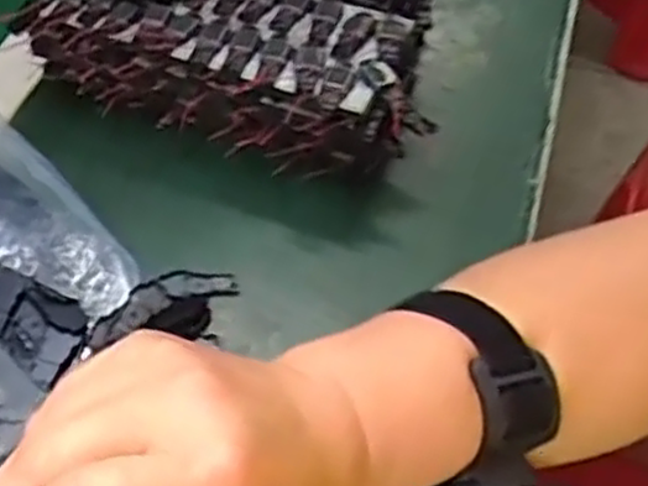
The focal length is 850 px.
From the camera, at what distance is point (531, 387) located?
12.18 inches

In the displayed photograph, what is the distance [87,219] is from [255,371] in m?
0.186

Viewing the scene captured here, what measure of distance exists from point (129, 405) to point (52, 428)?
2.3 centimetres

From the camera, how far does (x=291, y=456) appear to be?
0.761ft

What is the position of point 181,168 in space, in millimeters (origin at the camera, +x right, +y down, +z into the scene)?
(-81, -42, 474)

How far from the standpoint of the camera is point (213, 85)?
1.472ft

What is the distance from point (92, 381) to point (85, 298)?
0.165 meters

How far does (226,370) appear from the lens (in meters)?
0.248

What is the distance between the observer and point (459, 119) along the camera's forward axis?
64.3cm

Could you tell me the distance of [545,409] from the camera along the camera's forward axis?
310mm

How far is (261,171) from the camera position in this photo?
18.78 inches

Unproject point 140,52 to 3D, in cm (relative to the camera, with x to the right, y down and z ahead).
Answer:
(-9.8, -10.2, 44.8)

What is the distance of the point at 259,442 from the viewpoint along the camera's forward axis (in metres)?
0.224

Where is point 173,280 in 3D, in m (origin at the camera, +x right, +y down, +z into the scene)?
(-0.076, 0.019, 0.420)

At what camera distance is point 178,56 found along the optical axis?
0.442 m
